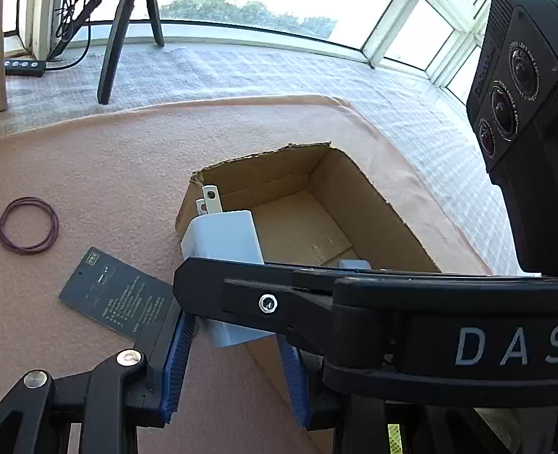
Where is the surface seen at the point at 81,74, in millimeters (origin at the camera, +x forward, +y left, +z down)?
(309, 243, -193)

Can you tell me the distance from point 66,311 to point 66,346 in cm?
2.5

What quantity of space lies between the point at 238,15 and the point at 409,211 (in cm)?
49.0

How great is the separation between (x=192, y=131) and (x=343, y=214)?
186mm

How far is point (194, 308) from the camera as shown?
91 mm

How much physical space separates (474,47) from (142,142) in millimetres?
1658

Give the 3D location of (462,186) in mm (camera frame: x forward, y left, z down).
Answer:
(642, -426, -86)

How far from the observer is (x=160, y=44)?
0.41 m

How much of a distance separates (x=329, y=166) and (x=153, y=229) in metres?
0.18

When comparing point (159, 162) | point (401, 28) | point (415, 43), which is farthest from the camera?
point (415, 43)

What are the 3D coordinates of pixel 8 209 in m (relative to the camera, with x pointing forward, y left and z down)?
(0.181, 0.208, -0.011)

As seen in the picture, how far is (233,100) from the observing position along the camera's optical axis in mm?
397

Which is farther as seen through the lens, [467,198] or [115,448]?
[467,198]

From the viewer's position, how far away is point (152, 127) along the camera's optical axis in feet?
1.00

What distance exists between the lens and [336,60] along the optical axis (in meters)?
0.76

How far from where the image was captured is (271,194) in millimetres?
306

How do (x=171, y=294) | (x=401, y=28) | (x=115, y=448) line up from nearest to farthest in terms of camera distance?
(x=115, y=448) → (x=171, y=294) → (x=401, y=28)

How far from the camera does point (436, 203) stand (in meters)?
0.50

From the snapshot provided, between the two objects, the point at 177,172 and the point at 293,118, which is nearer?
the point at 177,172

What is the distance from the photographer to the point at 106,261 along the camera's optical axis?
20.6cm

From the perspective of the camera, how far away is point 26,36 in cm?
26.2

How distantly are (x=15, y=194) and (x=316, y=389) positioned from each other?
262 mm

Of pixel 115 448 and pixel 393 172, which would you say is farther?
pixel 393 172
